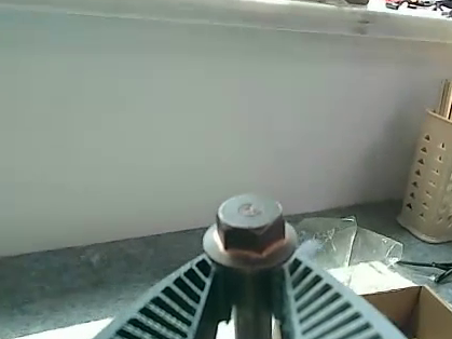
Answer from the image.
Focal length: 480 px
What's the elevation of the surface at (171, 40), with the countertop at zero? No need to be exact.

215 mm.

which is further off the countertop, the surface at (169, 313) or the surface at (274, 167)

The surface at (169, 313).

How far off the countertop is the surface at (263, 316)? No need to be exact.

219 mm.

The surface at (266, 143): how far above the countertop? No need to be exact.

103 mm.

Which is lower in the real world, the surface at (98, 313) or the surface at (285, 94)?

The surface at (98, 313).

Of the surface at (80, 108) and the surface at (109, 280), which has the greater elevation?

The surface at (80, 108).

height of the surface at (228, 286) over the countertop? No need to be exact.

224 mm.

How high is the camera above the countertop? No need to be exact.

293 mm.

